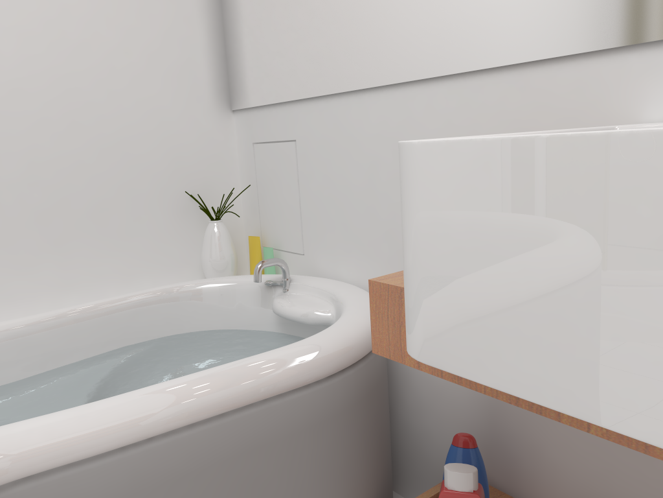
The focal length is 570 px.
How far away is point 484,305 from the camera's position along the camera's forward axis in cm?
50

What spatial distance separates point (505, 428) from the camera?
47.2 inches

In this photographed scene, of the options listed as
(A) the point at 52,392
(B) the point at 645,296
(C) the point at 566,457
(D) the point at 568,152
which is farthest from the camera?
(A) the point at 52,392

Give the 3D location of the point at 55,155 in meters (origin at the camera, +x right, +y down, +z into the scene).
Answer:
(-0.75, -0.25, 1.56)

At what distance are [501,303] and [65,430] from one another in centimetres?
64

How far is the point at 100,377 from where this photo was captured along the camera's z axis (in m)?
1.30

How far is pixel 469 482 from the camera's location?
3.16 ft

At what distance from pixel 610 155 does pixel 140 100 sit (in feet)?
5.04

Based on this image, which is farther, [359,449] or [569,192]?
[359,449]

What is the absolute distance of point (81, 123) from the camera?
159cm

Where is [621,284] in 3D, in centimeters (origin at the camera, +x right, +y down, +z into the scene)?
(20, 2, 40)

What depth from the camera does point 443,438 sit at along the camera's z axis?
1.35m

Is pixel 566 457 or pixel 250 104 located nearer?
pixel 566 457

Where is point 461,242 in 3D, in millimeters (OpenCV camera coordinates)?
(115, -6, 507)

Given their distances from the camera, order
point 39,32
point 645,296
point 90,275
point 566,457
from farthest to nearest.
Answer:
point 90,275 > point 39,32 > point 566,457 > point 645,296

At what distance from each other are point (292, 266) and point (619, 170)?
140 cm

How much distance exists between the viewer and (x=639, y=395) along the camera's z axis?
0.40m

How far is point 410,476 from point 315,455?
1.74 ft

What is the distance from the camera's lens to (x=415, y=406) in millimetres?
1410

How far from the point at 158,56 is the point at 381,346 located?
1.22m

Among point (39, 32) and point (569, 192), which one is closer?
point (569, 192)

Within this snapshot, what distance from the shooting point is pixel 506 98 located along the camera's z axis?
1069 millimetres

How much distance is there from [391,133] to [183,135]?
0.75 m
